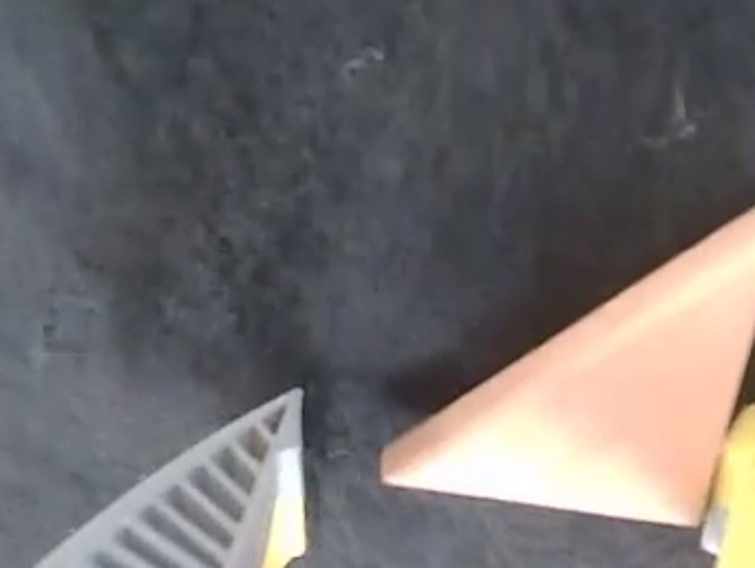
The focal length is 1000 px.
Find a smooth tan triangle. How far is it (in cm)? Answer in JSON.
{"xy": [605, 423], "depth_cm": 10.9}
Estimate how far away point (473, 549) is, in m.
0.121
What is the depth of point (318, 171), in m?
0.103
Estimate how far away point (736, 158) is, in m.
0.099
